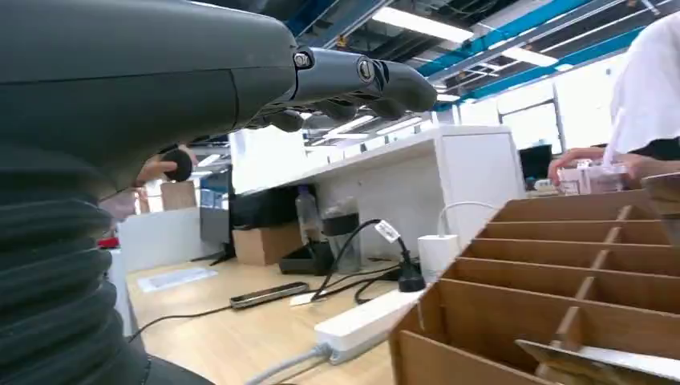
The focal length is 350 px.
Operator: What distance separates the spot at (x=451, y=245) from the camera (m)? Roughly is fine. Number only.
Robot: 0.45
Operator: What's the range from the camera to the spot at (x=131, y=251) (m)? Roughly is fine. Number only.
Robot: 1.52
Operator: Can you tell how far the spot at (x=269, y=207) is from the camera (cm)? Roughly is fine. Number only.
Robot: 110
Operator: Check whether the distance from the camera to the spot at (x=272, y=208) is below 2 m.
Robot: yes
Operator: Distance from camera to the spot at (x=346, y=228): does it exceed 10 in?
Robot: yes
